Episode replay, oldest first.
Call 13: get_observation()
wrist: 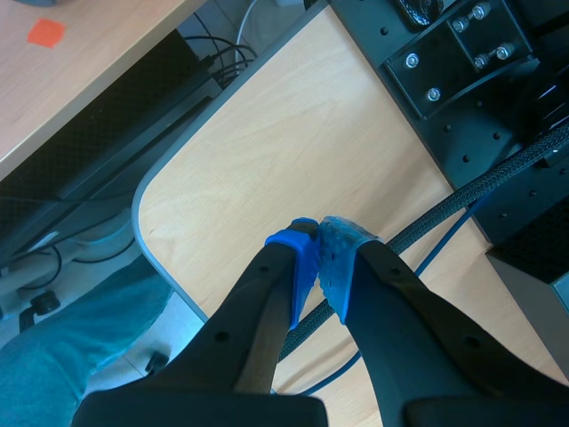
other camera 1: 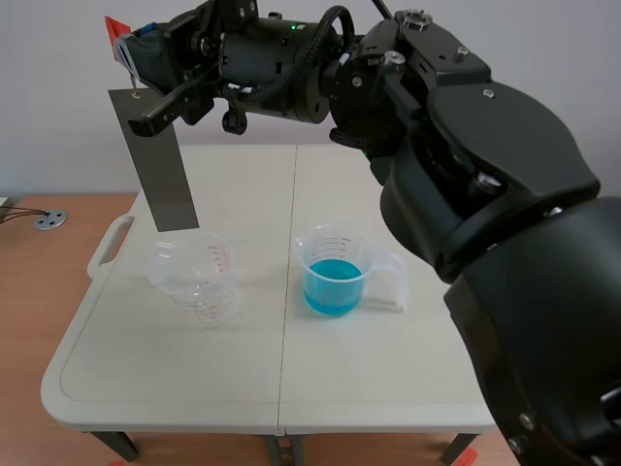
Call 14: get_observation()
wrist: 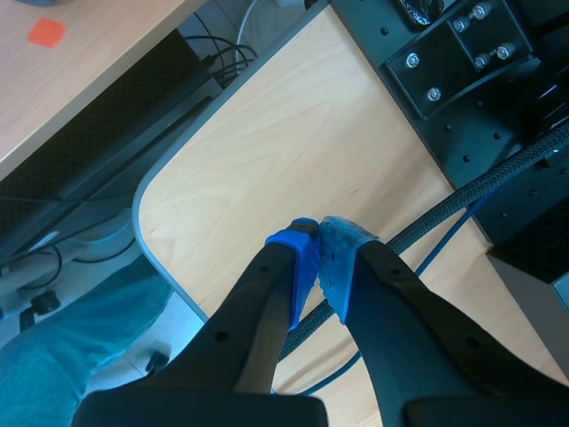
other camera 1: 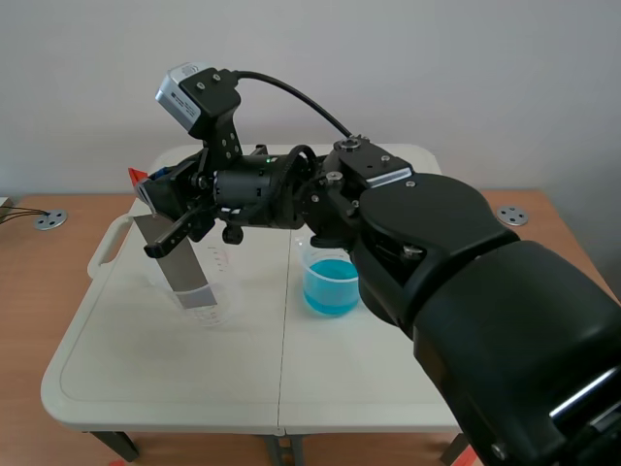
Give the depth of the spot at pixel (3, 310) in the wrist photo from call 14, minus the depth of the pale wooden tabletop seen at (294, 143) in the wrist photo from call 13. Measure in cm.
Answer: 66.9 cm
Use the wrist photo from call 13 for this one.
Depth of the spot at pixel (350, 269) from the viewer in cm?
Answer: 10.9 cm
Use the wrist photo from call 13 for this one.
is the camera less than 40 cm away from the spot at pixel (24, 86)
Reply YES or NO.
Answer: YES
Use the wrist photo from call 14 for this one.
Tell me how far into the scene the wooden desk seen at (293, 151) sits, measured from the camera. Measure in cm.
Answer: 28.8 cm
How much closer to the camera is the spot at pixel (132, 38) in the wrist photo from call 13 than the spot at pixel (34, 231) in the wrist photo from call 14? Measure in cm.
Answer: 22.0 cm
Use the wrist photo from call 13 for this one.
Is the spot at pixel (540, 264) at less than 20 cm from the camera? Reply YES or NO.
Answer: NO
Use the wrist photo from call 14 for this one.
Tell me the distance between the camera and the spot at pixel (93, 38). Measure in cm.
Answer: 27.6 cm
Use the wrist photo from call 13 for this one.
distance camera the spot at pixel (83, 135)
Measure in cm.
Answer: 41.4 cm
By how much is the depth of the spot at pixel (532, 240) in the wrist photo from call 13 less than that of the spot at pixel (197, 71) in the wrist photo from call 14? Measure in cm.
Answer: 13.9 cm
